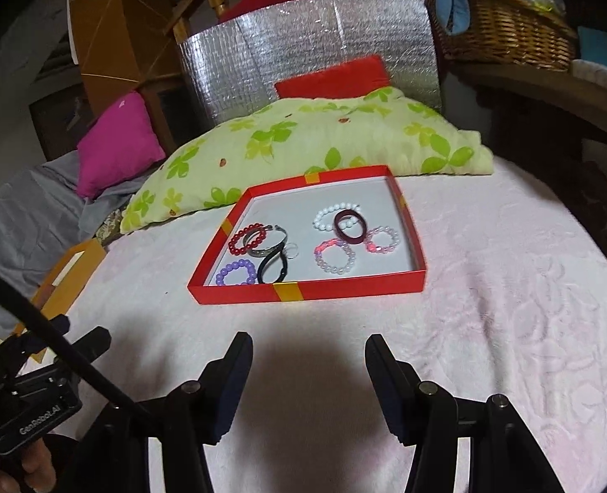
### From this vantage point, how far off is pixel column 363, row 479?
11.9 centimetres.

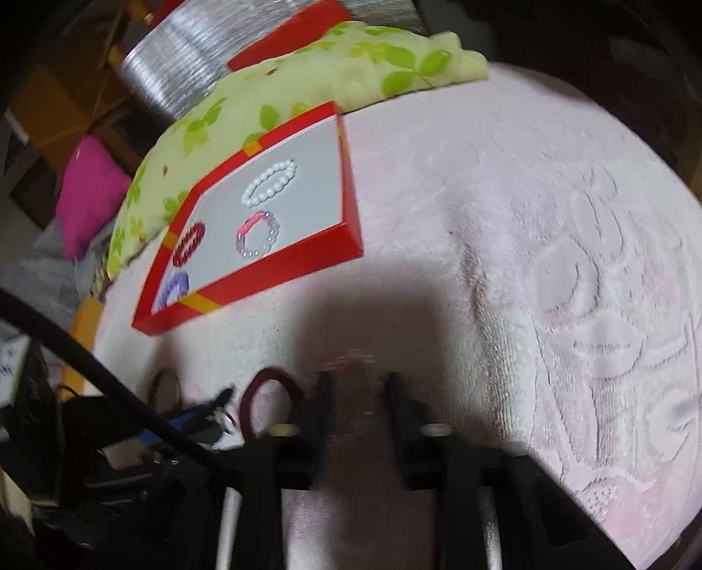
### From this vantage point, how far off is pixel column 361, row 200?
20.1 centimetres.

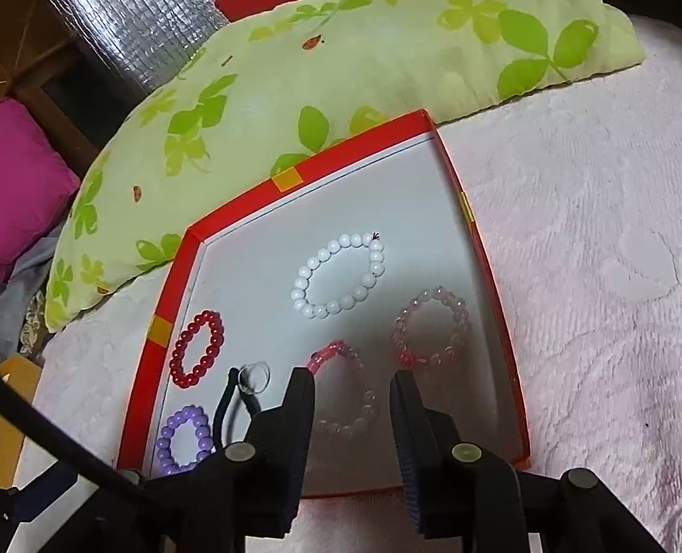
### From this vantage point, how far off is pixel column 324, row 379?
21.6 centimetres.

